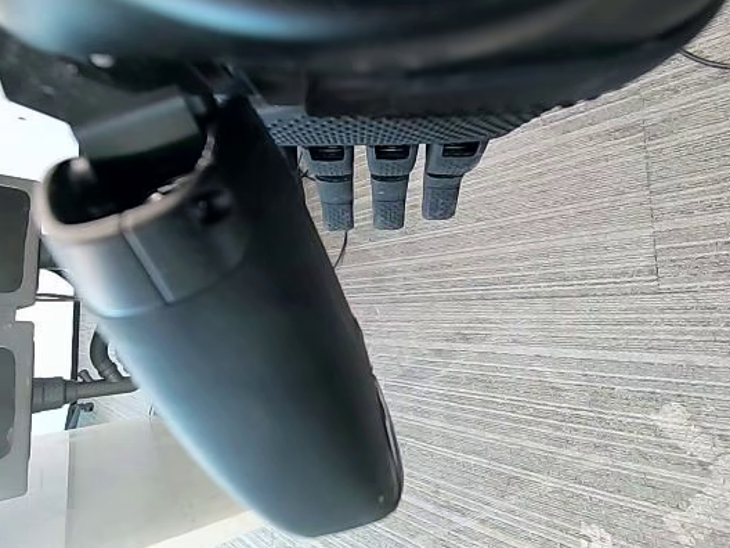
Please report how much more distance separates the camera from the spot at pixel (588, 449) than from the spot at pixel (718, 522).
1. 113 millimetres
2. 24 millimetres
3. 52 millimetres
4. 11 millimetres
1
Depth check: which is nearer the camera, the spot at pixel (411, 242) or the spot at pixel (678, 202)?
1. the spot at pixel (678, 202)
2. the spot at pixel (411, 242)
1
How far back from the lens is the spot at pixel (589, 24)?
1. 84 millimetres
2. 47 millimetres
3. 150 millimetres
2
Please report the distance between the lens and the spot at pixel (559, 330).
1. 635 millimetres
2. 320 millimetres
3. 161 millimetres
1
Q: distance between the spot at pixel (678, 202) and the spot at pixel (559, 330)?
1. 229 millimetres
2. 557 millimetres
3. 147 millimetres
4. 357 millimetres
1
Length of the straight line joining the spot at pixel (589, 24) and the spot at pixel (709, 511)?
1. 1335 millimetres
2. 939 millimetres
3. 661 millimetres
3
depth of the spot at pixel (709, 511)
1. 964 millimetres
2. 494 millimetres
2
